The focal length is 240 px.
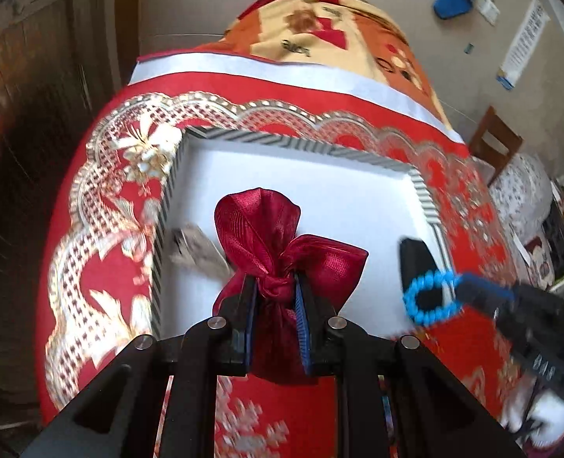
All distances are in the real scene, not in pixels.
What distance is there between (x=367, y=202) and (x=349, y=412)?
0.936ft

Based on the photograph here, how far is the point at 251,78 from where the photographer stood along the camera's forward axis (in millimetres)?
294

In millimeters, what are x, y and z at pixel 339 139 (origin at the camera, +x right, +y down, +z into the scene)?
(82, -125, 317)

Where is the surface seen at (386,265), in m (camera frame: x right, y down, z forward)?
(0.124, 0.044, 0.265)

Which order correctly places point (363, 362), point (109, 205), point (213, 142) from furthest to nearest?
point (213, 142), point (109, 205), point (363, 362)

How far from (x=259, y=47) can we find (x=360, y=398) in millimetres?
413

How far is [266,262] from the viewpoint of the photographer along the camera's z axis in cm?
10.8

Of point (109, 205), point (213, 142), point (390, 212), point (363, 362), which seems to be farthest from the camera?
point (390, 212)

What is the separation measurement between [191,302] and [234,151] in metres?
0.180

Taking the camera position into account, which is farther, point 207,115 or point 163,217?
point 207,115

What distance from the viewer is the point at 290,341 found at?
106mm

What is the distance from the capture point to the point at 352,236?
270mm

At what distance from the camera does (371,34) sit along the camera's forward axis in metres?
0.417

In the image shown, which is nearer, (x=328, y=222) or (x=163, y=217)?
(x=163, y=217)

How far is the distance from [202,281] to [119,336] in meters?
0.094

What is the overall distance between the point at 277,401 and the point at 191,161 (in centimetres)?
26.0

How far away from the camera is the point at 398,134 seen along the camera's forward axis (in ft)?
1.198

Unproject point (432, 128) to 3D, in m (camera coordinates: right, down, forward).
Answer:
(0.317, -0.206, 0.400)

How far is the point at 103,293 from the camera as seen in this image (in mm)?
170

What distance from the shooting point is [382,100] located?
35.5 cm

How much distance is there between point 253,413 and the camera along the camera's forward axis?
6.32 inches

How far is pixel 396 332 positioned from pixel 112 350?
283 mm

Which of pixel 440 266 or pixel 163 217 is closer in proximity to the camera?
pixel 163 217
